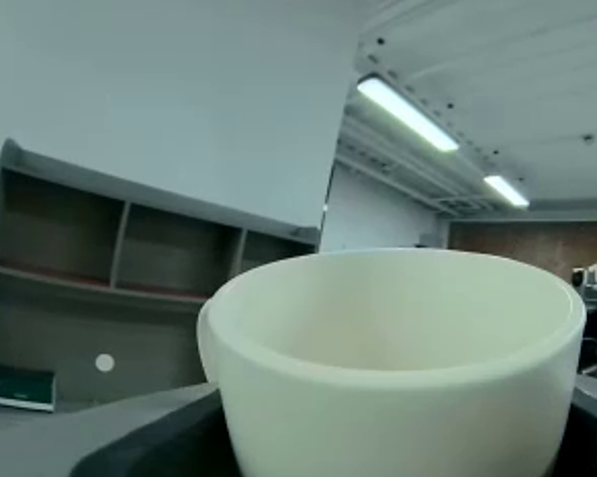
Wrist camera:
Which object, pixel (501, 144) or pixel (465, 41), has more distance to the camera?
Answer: pixel (501, 144)
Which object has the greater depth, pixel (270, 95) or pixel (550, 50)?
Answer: pixel (550, 50)
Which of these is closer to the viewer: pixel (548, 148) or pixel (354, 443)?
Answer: pixel (354, 443)
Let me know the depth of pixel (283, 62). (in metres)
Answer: 1.10 metres
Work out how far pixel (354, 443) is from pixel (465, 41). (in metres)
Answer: 2.56 metres
